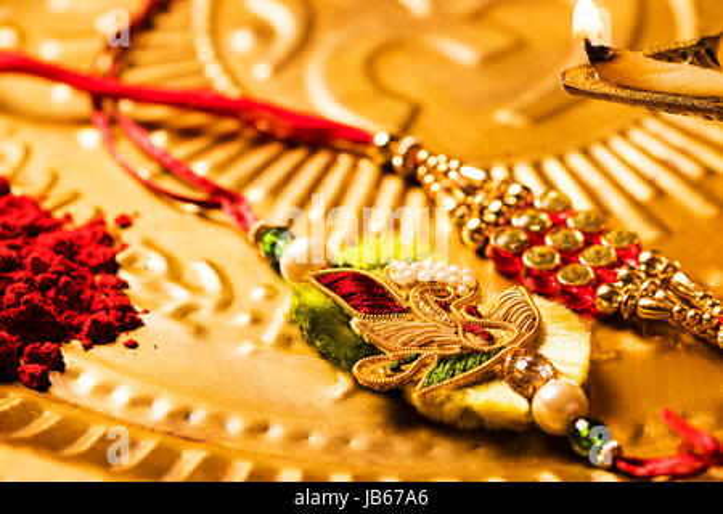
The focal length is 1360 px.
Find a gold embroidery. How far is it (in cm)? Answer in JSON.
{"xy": [436, 331], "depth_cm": 20.3}
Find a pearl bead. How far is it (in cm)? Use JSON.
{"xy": [558, 407], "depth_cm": 19.2}
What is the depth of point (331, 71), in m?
0.27
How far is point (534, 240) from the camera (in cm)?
22.2
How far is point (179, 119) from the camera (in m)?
0.26
